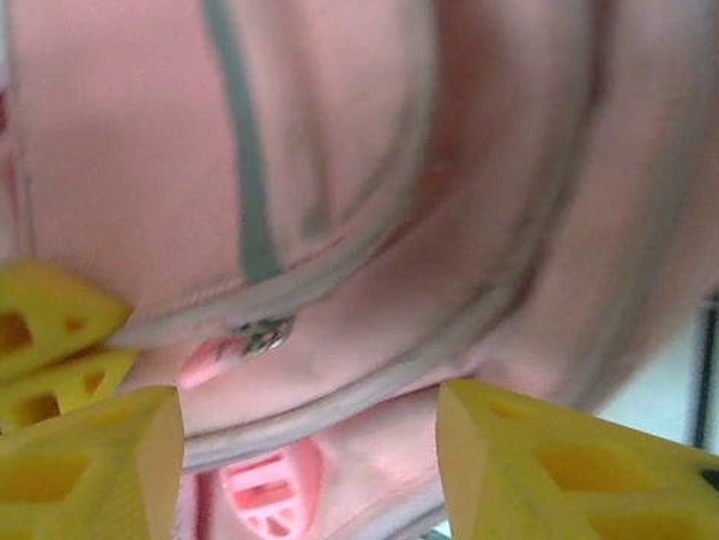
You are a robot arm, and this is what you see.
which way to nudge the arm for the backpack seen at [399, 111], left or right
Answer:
right
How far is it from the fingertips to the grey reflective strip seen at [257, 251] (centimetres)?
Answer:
4.6 centimetres
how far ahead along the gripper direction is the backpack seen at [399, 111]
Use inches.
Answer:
1.8 inches
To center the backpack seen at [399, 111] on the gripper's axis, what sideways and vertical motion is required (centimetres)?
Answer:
1.9 centimetres to the right, then 3.4 centimetres up
